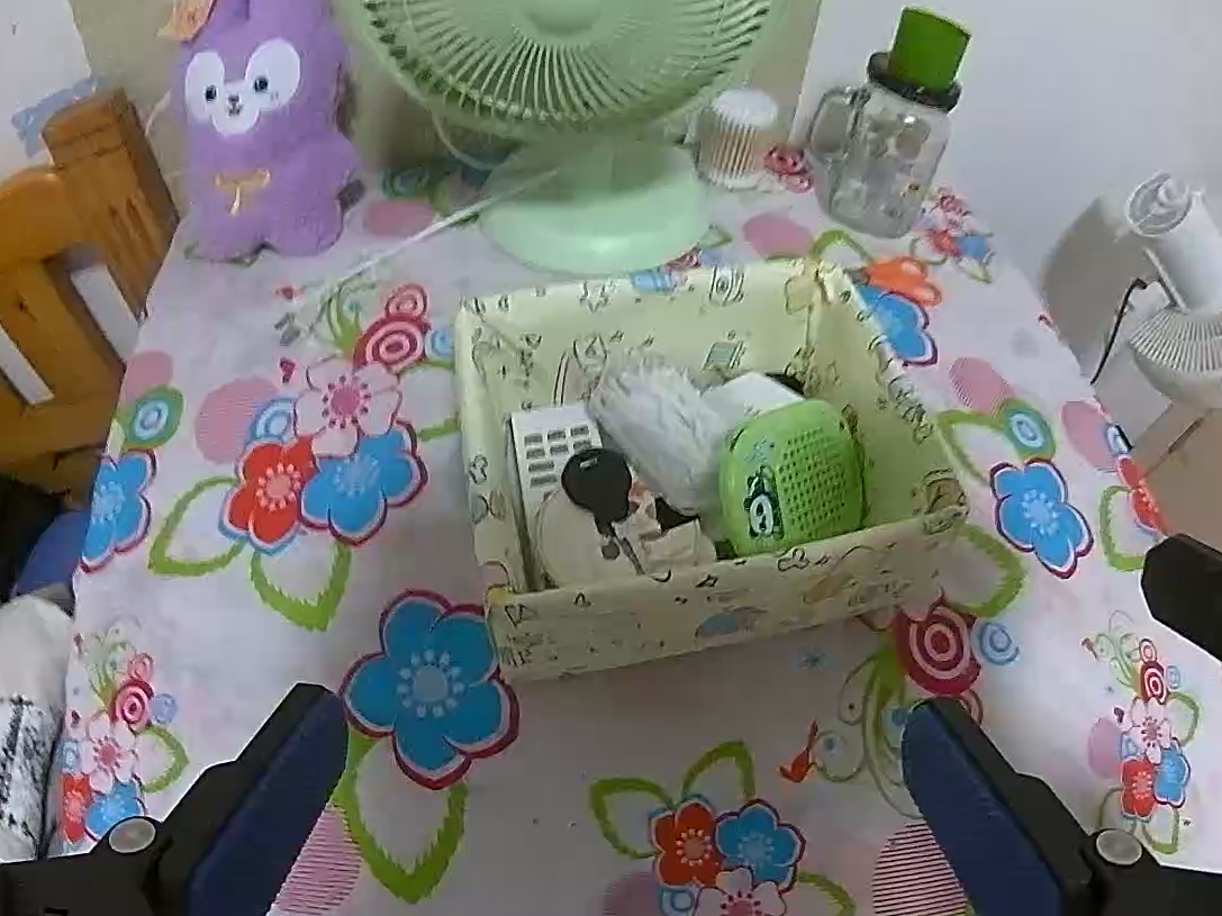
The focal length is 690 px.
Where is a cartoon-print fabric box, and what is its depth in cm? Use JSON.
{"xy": [534, 347], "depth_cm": 32.5}
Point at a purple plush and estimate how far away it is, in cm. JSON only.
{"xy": [272, 160], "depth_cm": 38.8}
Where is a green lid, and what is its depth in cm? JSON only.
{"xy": [928, 43], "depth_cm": 36.5}
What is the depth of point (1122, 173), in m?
0.638
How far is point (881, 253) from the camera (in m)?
0.498
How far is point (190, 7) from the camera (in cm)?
32.1
